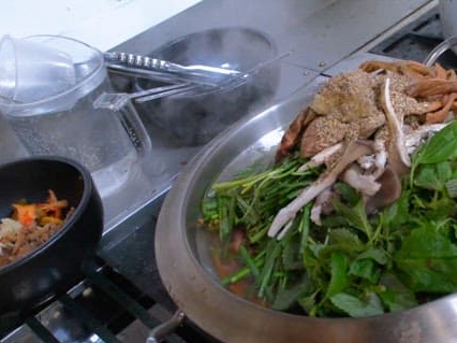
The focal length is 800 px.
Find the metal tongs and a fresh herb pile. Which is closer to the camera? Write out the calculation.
Metal tongs: at (180, 74), depth ≈ 80.8 cm
Fresh herb pile: at (401, 237), depth ≈ 59.8 cm
Depths: 59.8 < 80.8
Closer to the camera: fresh herb pile
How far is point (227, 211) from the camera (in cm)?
68.6
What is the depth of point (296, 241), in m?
0.64
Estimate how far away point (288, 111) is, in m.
0.78
